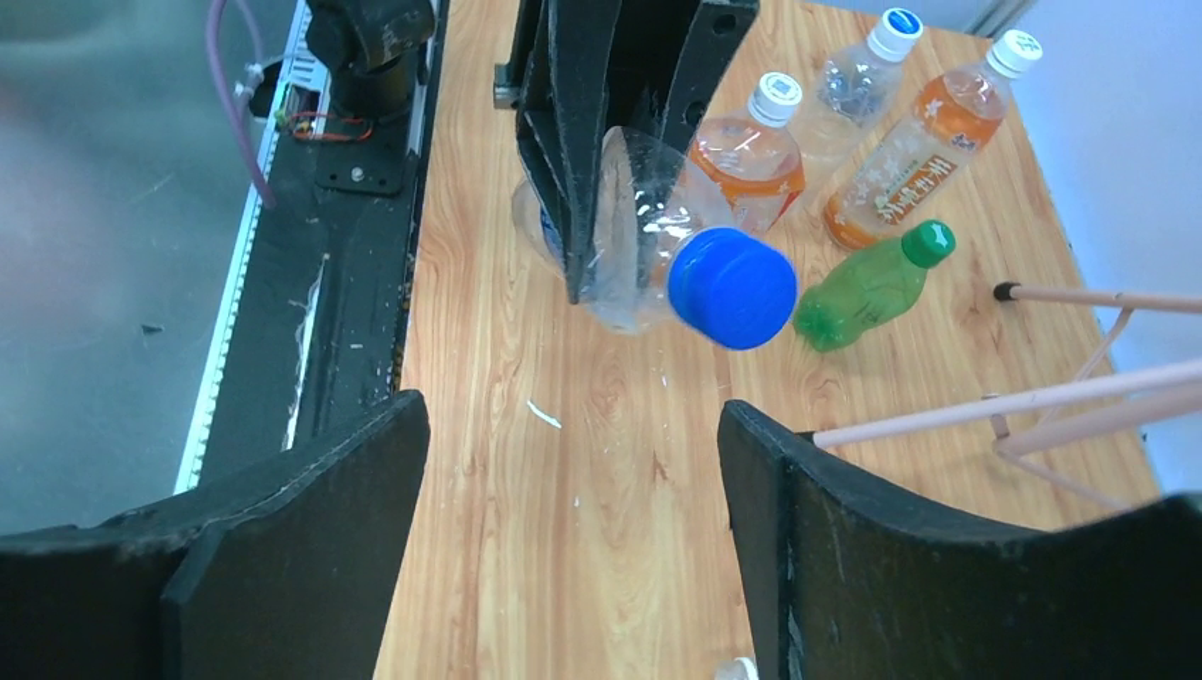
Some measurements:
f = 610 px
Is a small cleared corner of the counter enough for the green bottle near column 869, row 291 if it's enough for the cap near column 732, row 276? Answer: no
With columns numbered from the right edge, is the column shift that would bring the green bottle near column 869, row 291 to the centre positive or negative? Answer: positive
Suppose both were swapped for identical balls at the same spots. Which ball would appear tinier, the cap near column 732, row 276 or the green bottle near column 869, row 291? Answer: the green bottle
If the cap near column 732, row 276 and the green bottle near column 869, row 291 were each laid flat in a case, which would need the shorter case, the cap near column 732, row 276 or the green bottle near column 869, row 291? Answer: the cap
